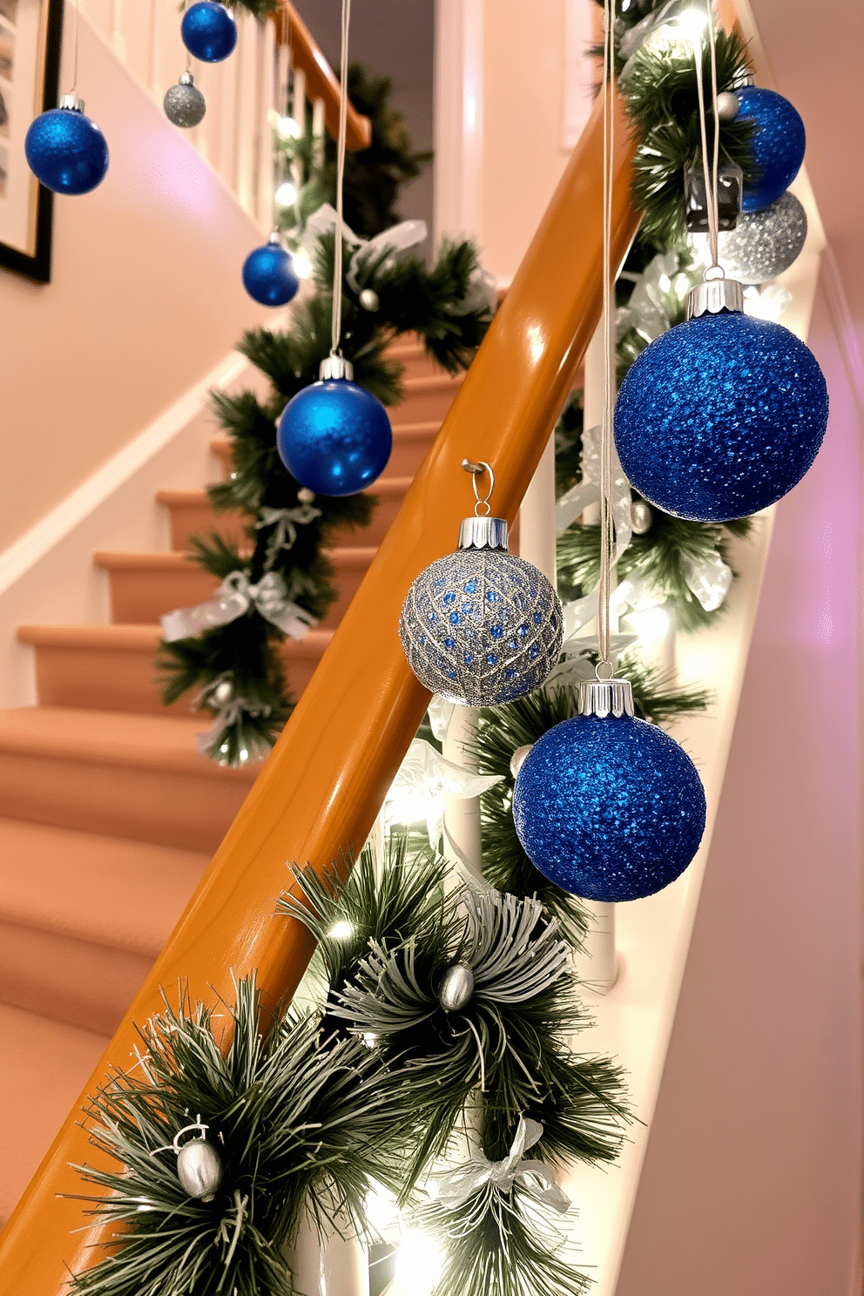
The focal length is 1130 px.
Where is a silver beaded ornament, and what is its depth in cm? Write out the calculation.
Pixel: (482, 616)
Edge pixels: (480, 704), (482, 462)
Size in pixels = sqrt((482 - 480)^2 + (704 - 462)^2) = 242 px
Actual size ≈ 12.1 cm
Depth = focal length * actual size / size in pixels = 1130 * 12.1 / 242 = 56.5 cm
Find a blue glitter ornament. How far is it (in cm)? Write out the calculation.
Pixel: (719, 412)
Edge pixels: (664, 511), (773, 324)
Size in pixels = sqrt((773 - 664)^2 + (511 - 324)^2) = 216 px
Actual size ≈ 10.1 cm
Depth = focal length * actual size / size in pixels = 1130 * 10.1 / 216 = 52.8 cm
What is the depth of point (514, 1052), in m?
0.59
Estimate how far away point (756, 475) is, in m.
0.54
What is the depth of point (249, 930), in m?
0.61
